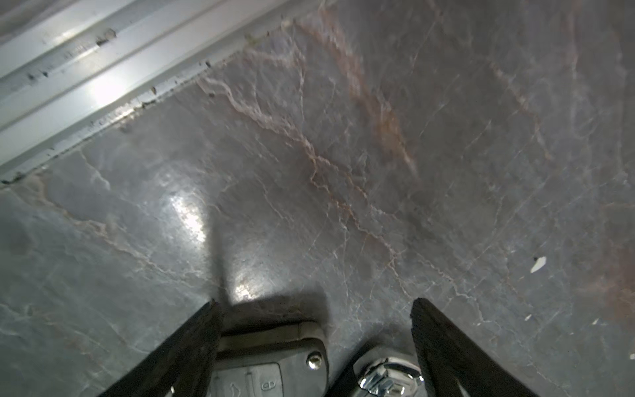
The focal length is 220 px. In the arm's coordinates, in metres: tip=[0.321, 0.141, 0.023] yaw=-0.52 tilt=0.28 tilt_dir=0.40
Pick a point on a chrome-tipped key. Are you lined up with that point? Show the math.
Chrome-tipped key: at (388, 374)
Spot straight below the gripper: (313, 297)
Gap right in the image ≈ 0.035 m
Gap up in the image ≈ -0.037 m
Image right, in the arm's axes = (cos(yaw), sin(yaw)) = (cos(-0.52), sin(-0.52)) = (0.868, -0.497)
Image up, in the arm's axes = (-sin(yaw), cos(yaw)) = (0.497, 0.868)
Move = gap right × image right + gap up × image up = 0.035 × (0.868, -0.497) + (-0.037) × (0.497, 0.868) = (0.012, -0.050) m
Goal = tip + move = (0.321, 0.141) + (0.012, -0.050) = (0.333, 0.091) m
Length of the move = √(0.012² + (-0.050)²) = 0.051 m
Lined up (within 0.02 m)? 0.051 ≥ 0.02, so no
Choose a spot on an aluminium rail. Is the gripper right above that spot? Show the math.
Aluminium rail: at (86, 86)
Spot straight below the gripper: (313, 297)
Gap right in the image ≈ -0.074 m
Gap up in the image ≈ 0.085 m
Image right, in the arm's axes = (cos(yaw), sin(yaw)) = (cos(-0.52), sin(-0.52)) = (0.868, -0.497)
Image up, in the arm's axes = (-sin(yaw), cos(yaw)) = (0.497, 0.868)
Move = gap right × image right + gap up × image up = -0.074 × (0.868, -0.497) + 0.085 × (0.497, 0.868) = (-0.022, 0.111) m
Goal = tip + move = (0.321, 0.141) + (-0.022, 0.111) = (0.299, 0.252) m
Length of the move = √((-0.022)² + 0.111²) = 0.113 m
Lined up (within 0.02 m)? 0.113 ≥ 0.02, so no
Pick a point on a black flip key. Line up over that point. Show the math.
Black flip key: at (268, 361)
Spot straight below the gripper: (313, 297)
Gap right in the image ≈ -0.021 m
Gap up in the image ≈ -0.014 m
Image right, in the arm's axes = (cos(yaw), sin(yaw)) = (cos(-0.52), sin(-0.52)) = (0.868, -0.497)
Image up, in the arm's axes = (-sin(yaw), cos(yaw)) = (0.497, 0.868)
Move = gap right × image right + gap up × image up = -0.021 × (0.868, -0.497) + (-0.014) × (0.497, 0.868) = (-0.025, -0.002) m
Goal = tip + move = (0.321, 0.141) + (-0.025, -0.002) = (0.296, 0.139) m
Length of the move = √((-0.025)² + (-0.002)²) = 0.025 m
Lined up before moving (within 0.02 m)? 0.025 ≥ 0.02, so no
